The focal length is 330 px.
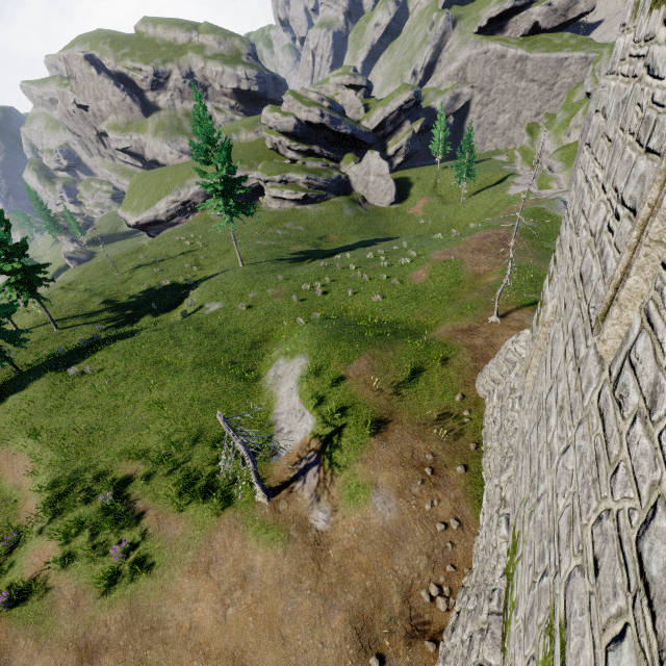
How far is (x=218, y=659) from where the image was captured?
31.0 ft

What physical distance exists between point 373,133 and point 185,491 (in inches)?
2561

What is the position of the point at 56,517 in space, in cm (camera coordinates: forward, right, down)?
(1409, -1169, 782)

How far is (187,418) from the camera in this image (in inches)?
648

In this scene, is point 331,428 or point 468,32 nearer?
point 331,428

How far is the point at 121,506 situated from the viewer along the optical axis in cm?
1360

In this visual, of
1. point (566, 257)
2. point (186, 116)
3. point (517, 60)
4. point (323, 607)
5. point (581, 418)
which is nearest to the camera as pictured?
point (581, 418)

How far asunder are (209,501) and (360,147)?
6413cm

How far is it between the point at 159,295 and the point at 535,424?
3587 centimetres

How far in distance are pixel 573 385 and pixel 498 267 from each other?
815 inches

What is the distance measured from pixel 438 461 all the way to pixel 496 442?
6.72ft

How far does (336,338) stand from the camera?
57.8 ft

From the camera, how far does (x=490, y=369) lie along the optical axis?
40.6ft

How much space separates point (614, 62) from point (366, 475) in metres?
12.0

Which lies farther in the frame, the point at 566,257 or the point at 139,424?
the point at 139,424

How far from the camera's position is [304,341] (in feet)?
59.5

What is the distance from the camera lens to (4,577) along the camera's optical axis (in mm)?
13102

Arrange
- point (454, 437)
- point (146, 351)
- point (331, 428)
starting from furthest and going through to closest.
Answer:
point (146, 351) → point (331, 428) → point (454, 437)

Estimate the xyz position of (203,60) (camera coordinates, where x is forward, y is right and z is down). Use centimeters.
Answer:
(6581, -2561, -5378)

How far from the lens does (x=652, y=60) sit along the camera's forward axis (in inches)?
164

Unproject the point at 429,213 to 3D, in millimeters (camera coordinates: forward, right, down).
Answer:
(53375, 15429, -19098)

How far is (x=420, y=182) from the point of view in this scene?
5997 centimetres
